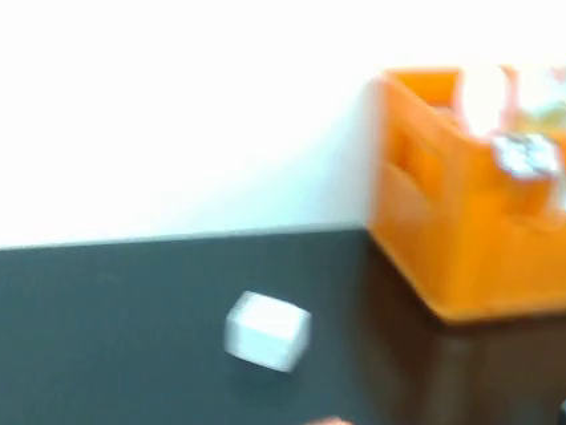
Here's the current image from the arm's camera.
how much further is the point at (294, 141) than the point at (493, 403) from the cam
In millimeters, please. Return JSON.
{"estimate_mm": 146}
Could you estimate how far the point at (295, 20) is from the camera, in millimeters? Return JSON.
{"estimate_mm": 587}
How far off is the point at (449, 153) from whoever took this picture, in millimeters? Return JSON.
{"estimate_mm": 512}
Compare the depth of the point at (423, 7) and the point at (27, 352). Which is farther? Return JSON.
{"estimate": "point at (423, 7)"}
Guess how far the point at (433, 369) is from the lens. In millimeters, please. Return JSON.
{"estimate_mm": 509}
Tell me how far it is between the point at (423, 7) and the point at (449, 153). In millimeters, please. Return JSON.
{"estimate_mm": 150}
